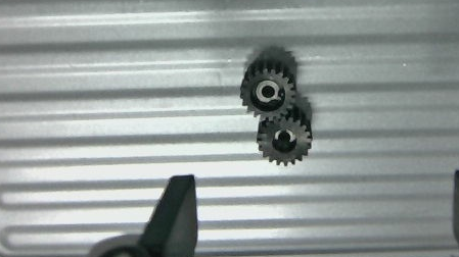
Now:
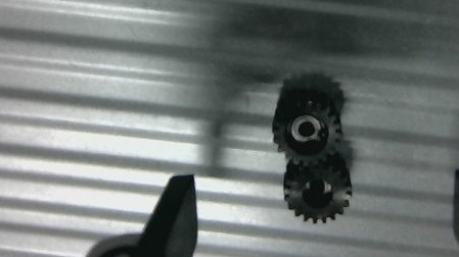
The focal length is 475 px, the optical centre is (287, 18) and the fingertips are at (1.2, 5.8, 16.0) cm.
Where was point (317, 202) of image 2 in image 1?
[285, 148]
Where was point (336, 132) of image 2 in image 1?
[291, 89]
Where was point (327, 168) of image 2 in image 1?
[288, 119]
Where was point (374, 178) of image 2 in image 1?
[332, 124]
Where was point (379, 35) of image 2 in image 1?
[317, 8]
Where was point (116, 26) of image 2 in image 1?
[102, 30]
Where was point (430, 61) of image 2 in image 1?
[362, 23]
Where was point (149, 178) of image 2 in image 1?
[150, 151]
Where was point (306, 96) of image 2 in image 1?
[263, 65]
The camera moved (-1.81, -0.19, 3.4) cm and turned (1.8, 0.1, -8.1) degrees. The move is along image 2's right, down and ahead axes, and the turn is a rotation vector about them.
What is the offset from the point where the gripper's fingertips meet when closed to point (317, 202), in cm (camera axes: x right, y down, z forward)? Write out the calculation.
Match in image 1: (285, 148)
Lens distortion: small
Without the rotation = (285, 148) rotated by (-1.8, -0.1, 8.1) degrees = (265, 162)
Parallax in x = 265 − 317 = -52 px
Pixels from centre = 265 − 287 = -22 px
Depth = (focal length × move right − pixels from centre × move ahead) / parallax = (475 × (-1.81) − (-22) × 3.4) / (-52) = (-859.75 − (-74.8)) / (-52) = -784.95 / (-52) = 15.1 cm
Right of the camera = (x − centre x) × depth / focal length = (317 − 287) × 15.1 / 475 = 1.0 cm
Down from the camera = (y − centre y) × depth / focal length = (202 − 18) × 15.1 / 475 = 5.8 cm
From the fingertips = (right, down, depth) − fingertips = (1.0, 5.8, 15.1) − (1.2, 5.8, 16.0) = (-0.2, 0.0, -0.9) cm
If I closed now, would that point be between the fingertips? yes
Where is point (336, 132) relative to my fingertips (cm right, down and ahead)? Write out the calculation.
Match in image 1: (291, 89)
Lens distortion: small
Without the rotation = (291, 89) rotated by (-1.8, -0.1, 8.1) degrees = (279, 104)
Parallax in x = 279 − 336 = -57 px
Pixels from centre = 279 − 287 = -8 px
Depth = (focal length × move right − pixels from centre × move ahead) / parallax = (475 × (-1.81) − (-8) × 3.4) / (-57) = (-859.75 − (-27.2)) / (-57) = -832.55 / (-57) = 14.6 cm
Right of the camera = (x − centre x) × depth / focal length = (336 − 287) × 14.6 / 475 = 1.5 cm
Down from the camera = (y − centre y) × depth / focal length = (132 − 18) × 14.6 / 475 = 3.5 cm
From the fingertips = (right, down, depth) − fingertips = (1.5, 3.5, 14.6) − (1.2, 5.8, 16.0) = (0.3, -2.3, -1.4) cm
If I closed now, would that point be between the fingertips? no
